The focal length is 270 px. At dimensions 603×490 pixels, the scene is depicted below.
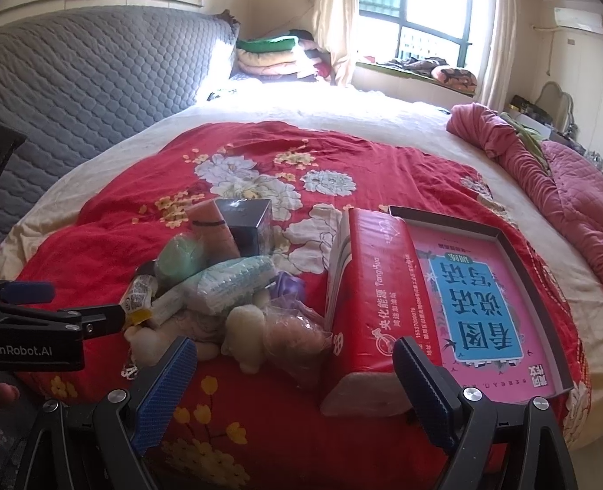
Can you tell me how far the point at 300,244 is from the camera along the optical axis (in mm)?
351

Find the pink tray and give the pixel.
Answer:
[531, 297]

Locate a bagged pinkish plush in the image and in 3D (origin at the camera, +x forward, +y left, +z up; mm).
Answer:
(297, 336), at (183, 3, -65)

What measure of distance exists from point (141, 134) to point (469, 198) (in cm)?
97.3

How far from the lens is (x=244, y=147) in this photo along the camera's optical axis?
0.605m

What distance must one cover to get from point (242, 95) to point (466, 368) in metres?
1.409

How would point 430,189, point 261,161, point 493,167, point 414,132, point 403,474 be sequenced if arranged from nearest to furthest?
point 403,474 < point 430,189 < point 261,161 < point 493,167 < point 414,132

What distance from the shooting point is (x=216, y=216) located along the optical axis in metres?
0.250

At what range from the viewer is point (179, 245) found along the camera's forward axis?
9.27 inches

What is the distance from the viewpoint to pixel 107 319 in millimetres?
123

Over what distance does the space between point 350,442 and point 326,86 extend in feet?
6.142

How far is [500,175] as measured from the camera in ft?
2.365

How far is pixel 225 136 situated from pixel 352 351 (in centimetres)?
64.9

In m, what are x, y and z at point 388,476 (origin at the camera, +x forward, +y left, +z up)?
(0.151, -0.075, -0.190)

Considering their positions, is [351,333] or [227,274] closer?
[351,333]

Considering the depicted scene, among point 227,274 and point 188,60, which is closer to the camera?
point 227,274

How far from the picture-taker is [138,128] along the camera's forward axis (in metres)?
0.793

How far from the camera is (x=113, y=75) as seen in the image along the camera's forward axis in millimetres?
603

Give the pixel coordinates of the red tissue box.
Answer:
(366, 288)

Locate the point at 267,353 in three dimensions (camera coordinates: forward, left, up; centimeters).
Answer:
(19.6, 2.7, -8.5)
